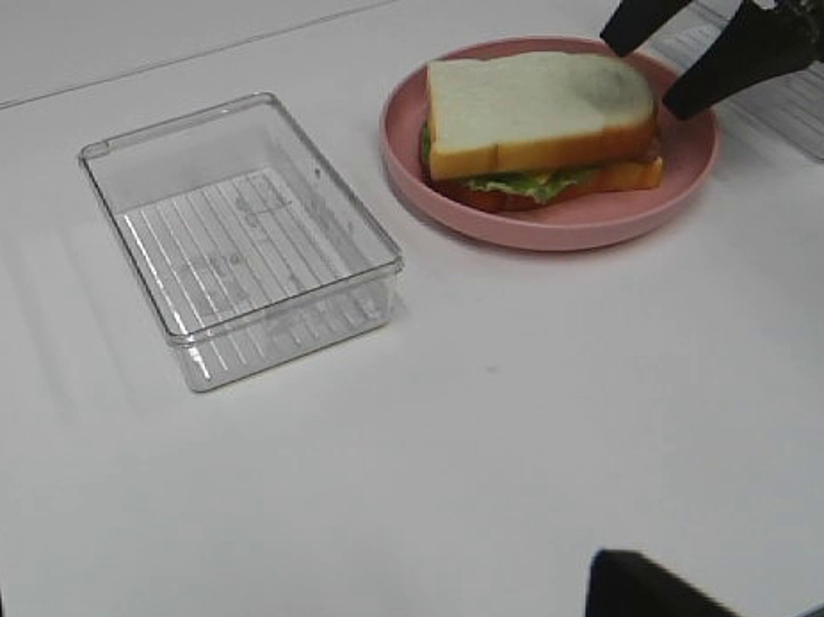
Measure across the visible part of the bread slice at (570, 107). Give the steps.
True span ≈ 13.4 cm
Opposite edges: (430, 121), (653, 100)
Apparent span = √((653 − 430)² + (121 − 100)²) = 224 px
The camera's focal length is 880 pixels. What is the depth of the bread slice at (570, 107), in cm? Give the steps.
Depth = focal length × true span / apparent span = 880 × 13.4 / 224 = 52.6 cm
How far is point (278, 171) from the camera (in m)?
0.60
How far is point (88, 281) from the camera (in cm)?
54.3
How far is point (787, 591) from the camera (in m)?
0.38
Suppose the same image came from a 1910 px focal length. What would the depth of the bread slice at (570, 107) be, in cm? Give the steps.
Depth = focal length × true span / apparent span = 1910 × 13.4 / 224 = 114.3 cm
